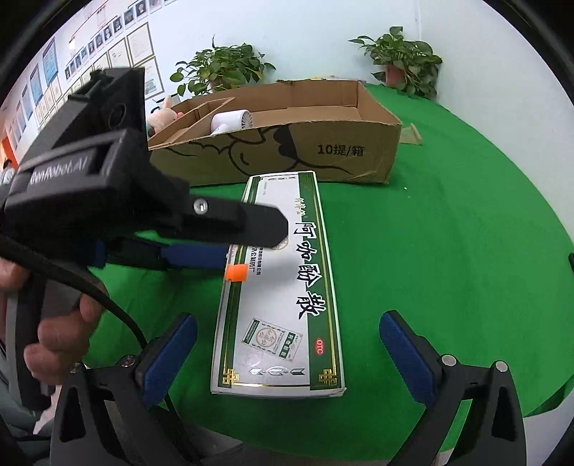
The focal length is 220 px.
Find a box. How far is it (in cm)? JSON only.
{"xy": [283, 308], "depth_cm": 11.6}
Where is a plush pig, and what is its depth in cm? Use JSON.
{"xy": [163, 117], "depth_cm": 30.0}
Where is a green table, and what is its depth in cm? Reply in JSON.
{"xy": [448, 251], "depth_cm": 16.4}
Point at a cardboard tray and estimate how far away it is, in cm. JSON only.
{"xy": [323, 151], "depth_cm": 21.1}
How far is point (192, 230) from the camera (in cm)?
8.5
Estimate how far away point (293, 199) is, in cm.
17.7
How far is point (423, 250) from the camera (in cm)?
16.9
